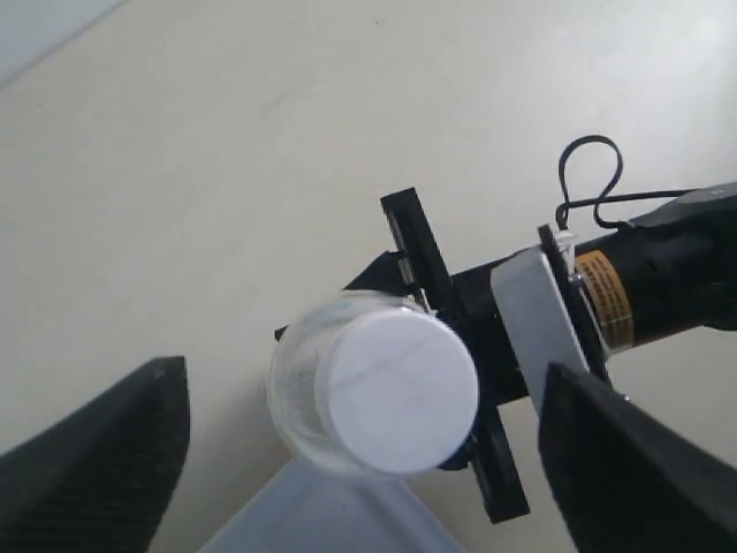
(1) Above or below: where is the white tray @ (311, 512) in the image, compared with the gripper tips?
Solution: Below
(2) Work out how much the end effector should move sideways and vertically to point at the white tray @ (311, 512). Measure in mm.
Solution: Left by 34 mm / down by 189 mm
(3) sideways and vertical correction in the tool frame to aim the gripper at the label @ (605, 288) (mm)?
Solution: Right by 101 mm / down by 29 mm
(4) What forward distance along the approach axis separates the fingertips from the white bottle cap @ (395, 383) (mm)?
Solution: About 13 mm
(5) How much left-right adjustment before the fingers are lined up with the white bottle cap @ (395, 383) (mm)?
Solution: Right by 5 mm
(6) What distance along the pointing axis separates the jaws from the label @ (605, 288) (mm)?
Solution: About 123 mm
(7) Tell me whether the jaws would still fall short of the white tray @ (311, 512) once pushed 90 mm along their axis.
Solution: Yep
